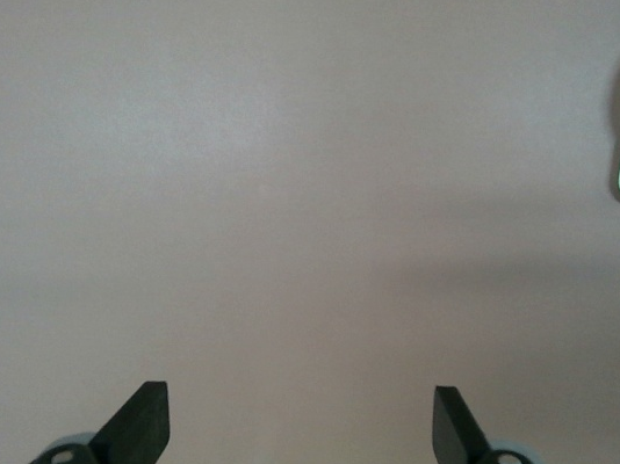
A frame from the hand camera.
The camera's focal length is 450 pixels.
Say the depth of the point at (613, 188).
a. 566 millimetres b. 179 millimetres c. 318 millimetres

a

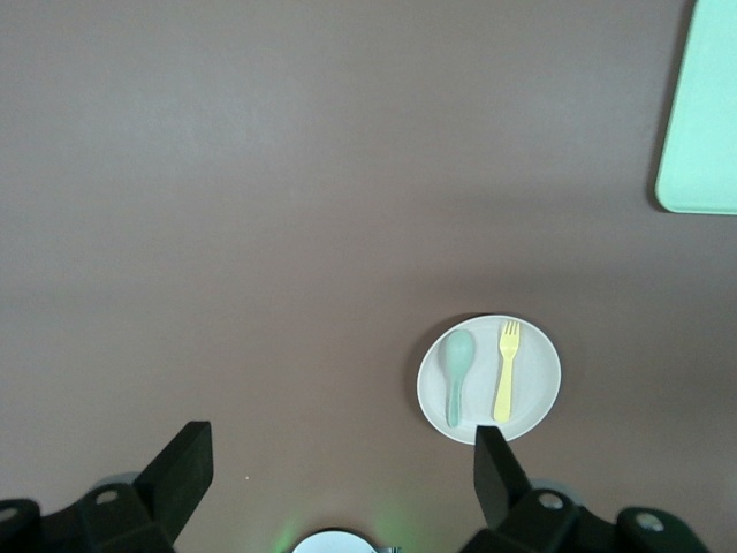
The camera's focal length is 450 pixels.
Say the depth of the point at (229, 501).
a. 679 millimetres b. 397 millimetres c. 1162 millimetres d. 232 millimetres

a

